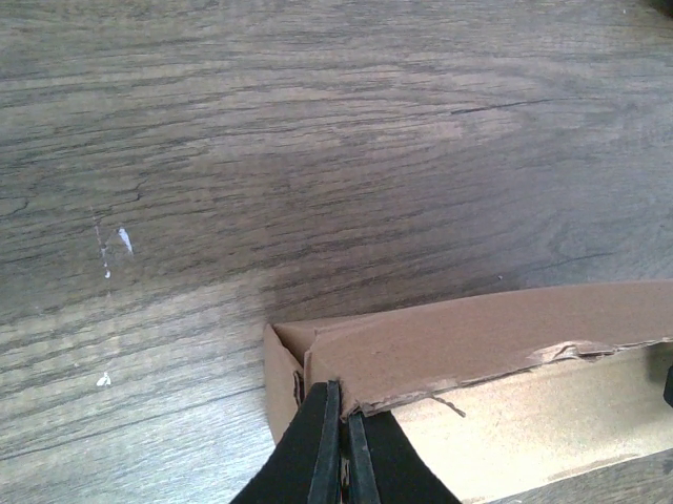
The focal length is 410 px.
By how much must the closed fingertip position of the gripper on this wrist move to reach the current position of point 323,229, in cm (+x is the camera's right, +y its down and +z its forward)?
(-1.0, -4.8, 12.1)

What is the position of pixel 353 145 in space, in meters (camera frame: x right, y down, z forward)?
(0.007, -0.060, 0.223)

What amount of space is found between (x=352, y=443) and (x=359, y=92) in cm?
20.0

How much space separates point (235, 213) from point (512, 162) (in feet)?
0.558

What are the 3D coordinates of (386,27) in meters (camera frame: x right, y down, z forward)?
(0.026, -0.130, 0.234)

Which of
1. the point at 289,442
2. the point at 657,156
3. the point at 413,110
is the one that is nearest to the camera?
the point at 289,442

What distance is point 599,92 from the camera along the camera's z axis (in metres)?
0.278

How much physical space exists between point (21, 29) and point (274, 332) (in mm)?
176

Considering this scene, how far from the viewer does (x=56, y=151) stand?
7.16 inches

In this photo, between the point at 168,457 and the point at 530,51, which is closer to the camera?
the point at 168,457

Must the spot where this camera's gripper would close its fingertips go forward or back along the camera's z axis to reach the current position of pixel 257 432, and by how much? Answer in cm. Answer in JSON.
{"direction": "forward", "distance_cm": 10.5}

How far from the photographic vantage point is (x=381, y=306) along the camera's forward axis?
0.729 feet

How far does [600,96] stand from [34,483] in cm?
38.4

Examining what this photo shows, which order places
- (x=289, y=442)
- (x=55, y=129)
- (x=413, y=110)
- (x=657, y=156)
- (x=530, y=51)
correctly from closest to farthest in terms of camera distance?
1. (x=289, y=442)
2. (x=55, y=129)
3. (x=413, y=110)
4. (x=530, y=51)
5. (x=657, y=156)

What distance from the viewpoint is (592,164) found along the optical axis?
27.2 cm

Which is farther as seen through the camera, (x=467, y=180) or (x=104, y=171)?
(x=467, y=180)

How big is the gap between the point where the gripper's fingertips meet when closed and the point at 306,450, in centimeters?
3.4

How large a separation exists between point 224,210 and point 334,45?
0.110 metres

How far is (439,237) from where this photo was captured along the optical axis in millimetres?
235

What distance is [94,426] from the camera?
18.0cm

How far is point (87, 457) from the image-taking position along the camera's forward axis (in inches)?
7.01

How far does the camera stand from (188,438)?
0.191m

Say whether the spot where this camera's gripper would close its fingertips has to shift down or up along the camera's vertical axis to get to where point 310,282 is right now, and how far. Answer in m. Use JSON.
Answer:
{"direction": "up", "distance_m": 0.021}

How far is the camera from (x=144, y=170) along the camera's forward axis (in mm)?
192

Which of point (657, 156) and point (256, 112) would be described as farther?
point (657, 156)

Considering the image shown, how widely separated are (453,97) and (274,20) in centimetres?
11.0

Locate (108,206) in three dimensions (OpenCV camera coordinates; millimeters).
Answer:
(-106, -23, 187)
